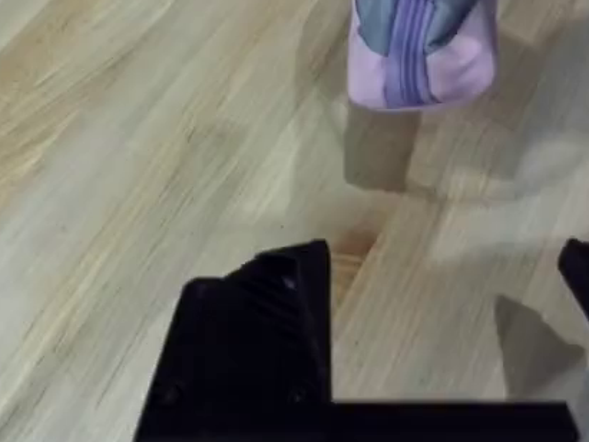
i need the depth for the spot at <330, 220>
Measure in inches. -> 12.9 in from the camera.
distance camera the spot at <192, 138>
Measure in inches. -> About 14.2 in from the camera.
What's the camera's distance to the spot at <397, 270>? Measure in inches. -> 12.2 in or so.
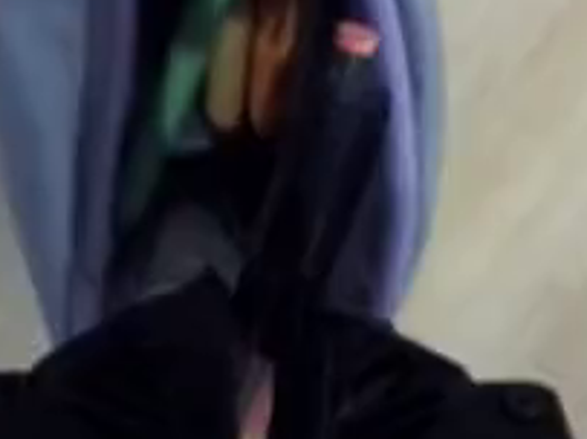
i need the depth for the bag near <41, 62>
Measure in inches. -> 8.0 in from the camera.
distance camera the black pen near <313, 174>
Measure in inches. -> About 7.3 in from the camera.
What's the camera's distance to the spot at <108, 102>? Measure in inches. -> 8.0 in or so.
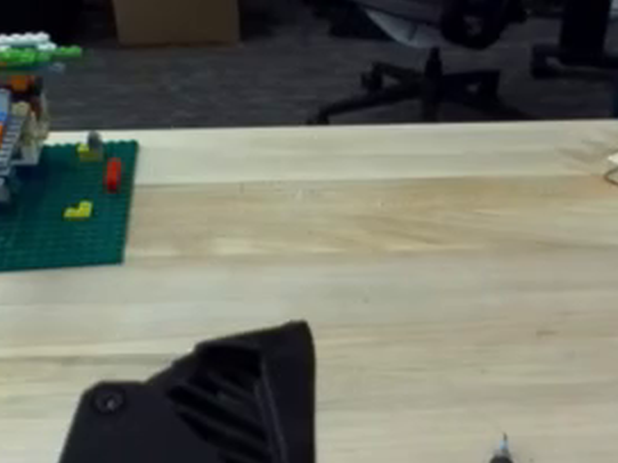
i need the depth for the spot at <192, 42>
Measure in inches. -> 131.1 in from the camera.
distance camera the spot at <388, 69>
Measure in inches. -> About 112.1 in from the camera.
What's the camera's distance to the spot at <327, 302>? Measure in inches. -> 18.9 in or so.
